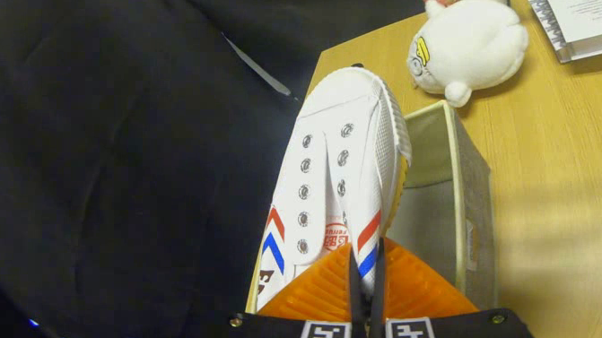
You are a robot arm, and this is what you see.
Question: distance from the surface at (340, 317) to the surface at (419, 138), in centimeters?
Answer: The distance is about 21.9 centimeters.

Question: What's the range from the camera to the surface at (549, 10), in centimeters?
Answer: Depth: 26.9 centimeters.

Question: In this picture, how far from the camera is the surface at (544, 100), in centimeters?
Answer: Approximately 28.6 centimeters.

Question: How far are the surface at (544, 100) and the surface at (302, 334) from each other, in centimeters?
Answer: Around 41.8 centimeters, point to point.

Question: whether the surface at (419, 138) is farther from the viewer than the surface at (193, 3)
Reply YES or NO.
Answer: NO

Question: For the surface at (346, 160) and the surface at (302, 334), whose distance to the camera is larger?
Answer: The surface at (346, 160), by depth.

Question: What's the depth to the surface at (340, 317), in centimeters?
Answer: Around 8.7 centimeters.

